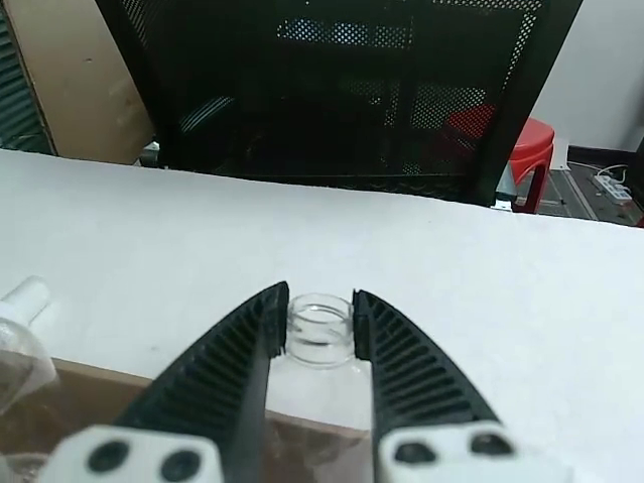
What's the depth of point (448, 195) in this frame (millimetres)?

558 millimetres.

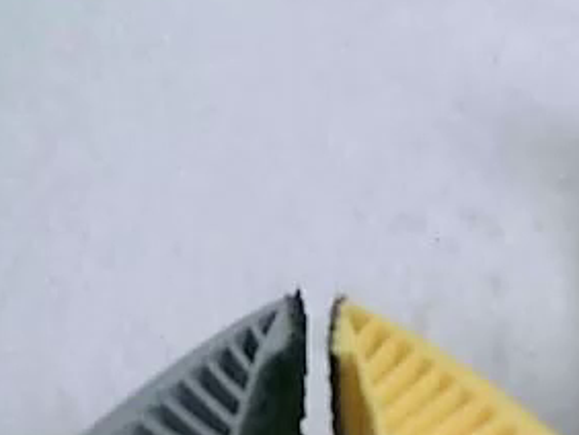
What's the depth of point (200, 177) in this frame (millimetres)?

305 millimetres.

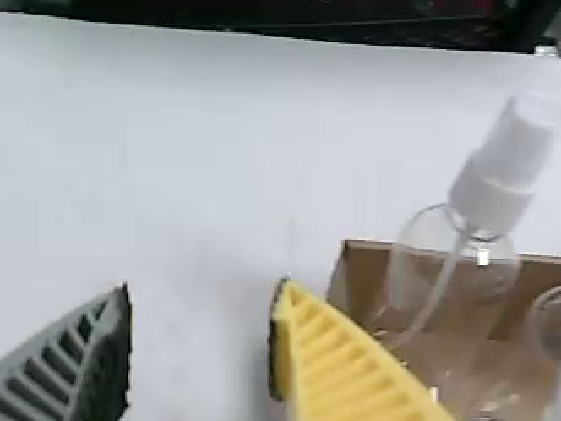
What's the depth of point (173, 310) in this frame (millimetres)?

345 millimetres.

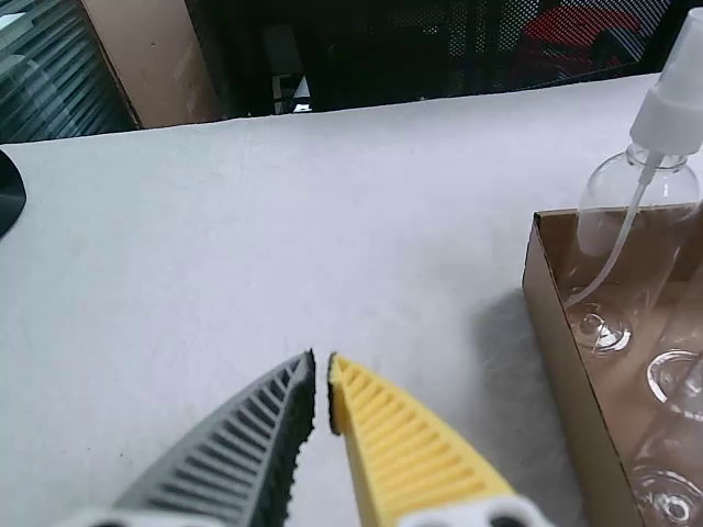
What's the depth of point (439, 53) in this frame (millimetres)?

589 millimetres.

